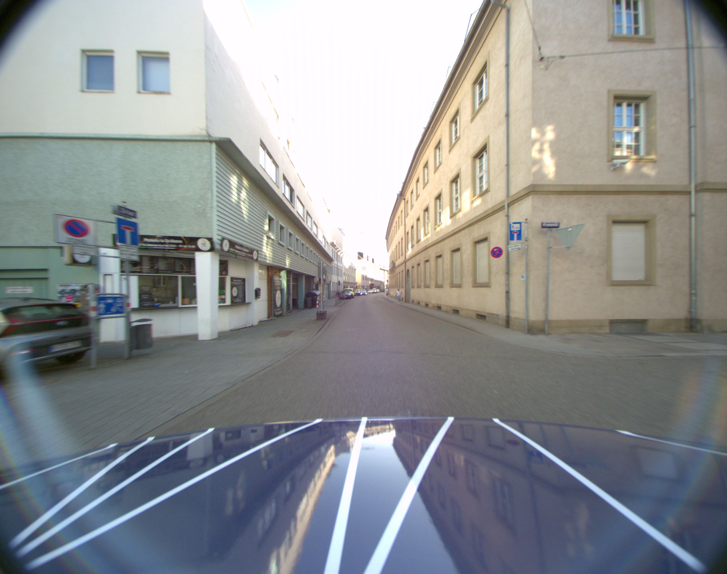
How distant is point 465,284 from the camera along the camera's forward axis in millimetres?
13567

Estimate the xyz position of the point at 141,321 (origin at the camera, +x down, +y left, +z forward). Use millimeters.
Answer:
(1019, 7206, 8229)

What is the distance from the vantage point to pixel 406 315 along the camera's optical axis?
16874mm

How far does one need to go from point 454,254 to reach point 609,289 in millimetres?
7677

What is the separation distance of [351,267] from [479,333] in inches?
2482

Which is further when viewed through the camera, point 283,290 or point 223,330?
point 283,290

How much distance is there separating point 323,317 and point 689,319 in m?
13.8

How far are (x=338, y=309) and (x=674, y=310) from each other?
722 inches

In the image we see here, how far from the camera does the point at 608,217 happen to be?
855cm

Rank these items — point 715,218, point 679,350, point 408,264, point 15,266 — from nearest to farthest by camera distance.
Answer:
point 679,350
point 15,266
point 715,218
point 408,264

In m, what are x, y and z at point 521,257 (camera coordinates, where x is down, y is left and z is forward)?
(-1.13, -5.48, 8.93)

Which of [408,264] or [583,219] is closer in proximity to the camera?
[583,219]

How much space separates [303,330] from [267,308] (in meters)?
4.71

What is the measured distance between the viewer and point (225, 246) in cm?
839

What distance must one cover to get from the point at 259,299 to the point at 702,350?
1492 centimetres

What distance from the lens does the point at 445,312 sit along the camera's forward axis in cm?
1655

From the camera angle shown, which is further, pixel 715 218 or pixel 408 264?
pixel 408 264

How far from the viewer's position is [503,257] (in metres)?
10.1

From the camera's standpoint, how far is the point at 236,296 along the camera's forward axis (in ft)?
35.2

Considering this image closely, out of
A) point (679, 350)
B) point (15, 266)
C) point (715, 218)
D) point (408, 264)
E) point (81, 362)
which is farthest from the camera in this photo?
point (408, 264)

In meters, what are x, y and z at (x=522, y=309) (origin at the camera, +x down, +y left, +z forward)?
(0.70, -5.57, 9.02)

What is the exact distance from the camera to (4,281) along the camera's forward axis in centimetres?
788

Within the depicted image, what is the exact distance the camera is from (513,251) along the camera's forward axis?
858 centimetres
